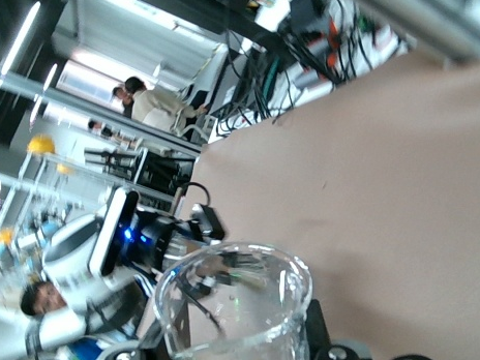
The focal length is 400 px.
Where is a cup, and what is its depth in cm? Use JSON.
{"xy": [233, 301], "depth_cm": 15.6}
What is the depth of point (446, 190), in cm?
38.9
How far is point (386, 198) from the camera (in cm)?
46.3
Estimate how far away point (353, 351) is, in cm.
11.7
